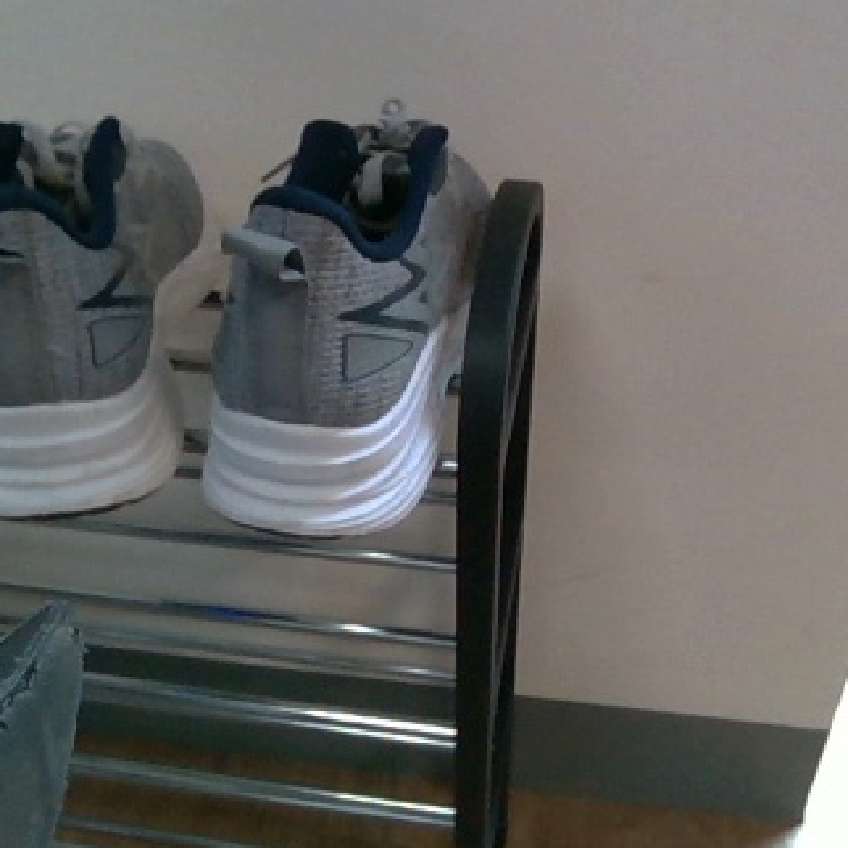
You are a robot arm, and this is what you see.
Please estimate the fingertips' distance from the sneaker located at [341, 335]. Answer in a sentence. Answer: The sneaker located at [341, 335] lies roughly 254 mm from the fingertips.
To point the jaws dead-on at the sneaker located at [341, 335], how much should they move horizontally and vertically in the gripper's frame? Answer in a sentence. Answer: The in-plane displacement from the gripper axis to the sneaker located at [341, 335] amounts to 39 mm to the left and 84 mm down.
